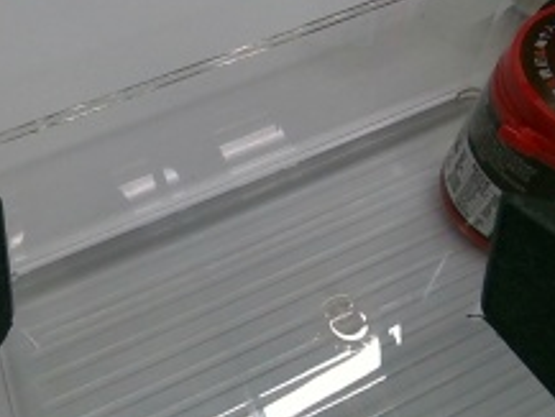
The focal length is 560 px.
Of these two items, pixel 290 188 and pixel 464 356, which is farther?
pixel 290 188

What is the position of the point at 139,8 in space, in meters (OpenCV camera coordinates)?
(-0.084, -0.122, 0.327)

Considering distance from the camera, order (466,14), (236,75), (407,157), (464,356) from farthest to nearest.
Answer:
(466,14)
(236,75)
(407,157)
(464,356)

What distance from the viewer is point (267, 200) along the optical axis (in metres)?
0.253

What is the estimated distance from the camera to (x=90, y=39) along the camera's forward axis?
1.018 ft

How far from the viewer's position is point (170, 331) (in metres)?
0.217

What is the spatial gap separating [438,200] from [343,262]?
0.053 m

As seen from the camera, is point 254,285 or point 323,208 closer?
point 254,285

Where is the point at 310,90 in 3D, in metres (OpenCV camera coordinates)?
(0.016, -0.061, 0.292)

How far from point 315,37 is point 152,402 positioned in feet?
0.704

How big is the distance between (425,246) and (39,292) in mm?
162

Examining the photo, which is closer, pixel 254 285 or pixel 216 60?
pixel 254 285

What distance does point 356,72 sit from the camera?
0.300 m

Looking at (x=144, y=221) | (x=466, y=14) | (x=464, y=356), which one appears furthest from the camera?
(x=466, y=14)

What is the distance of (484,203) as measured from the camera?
0.217 metres

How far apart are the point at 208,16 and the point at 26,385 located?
225 mm

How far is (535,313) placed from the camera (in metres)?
0.088

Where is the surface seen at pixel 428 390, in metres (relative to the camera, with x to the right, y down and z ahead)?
(0.052, 0.065, 0.211)

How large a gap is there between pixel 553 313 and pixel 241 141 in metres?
0.200

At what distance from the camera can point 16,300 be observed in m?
0.220

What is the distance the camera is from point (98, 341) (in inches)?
8.36

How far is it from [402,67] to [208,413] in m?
0.201

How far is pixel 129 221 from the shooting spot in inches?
9.58
